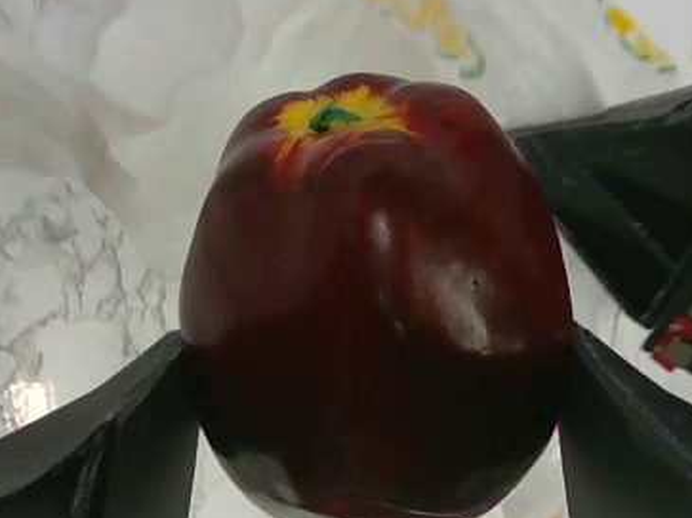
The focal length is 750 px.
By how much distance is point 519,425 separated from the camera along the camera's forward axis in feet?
0.402

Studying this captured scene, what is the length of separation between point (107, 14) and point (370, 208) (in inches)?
10.15

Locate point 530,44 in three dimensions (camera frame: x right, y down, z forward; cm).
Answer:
(12.8, -14.9, 51.0)

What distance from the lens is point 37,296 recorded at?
0.958ft

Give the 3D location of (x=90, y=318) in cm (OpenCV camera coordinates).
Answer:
(-10.1, 2.4, 30.3)

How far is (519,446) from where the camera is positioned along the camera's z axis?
0.125 m

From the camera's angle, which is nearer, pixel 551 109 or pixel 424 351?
pixel 424 351

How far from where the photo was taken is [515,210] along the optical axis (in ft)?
0.386

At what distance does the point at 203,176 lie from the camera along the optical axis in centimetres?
34.2

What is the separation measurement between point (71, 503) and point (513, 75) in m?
0.457

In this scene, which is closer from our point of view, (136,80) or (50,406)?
(50,406)

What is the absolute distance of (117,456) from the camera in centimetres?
10.1

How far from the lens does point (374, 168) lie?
0.108 metres

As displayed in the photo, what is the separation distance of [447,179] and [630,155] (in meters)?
0.120

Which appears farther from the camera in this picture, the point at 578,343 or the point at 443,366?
the point at 578,343

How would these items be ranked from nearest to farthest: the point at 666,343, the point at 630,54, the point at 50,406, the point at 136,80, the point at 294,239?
the point at 294,239 → the point at 666,343 → the point at 50,406 → the point at 136,80 → the point at 630,54

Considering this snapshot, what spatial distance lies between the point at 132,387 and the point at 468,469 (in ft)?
0.180

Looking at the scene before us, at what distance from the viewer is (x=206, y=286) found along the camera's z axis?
0.394 feet

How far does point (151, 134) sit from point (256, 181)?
230 mm

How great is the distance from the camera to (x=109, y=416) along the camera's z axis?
0.102m

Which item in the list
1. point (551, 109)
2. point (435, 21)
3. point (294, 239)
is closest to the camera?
point (294, 239)

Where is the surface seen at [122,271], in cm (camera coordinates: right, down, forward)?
(-9.2, 0.5, 31.4)

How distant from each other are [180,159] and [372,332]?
0.803 ft
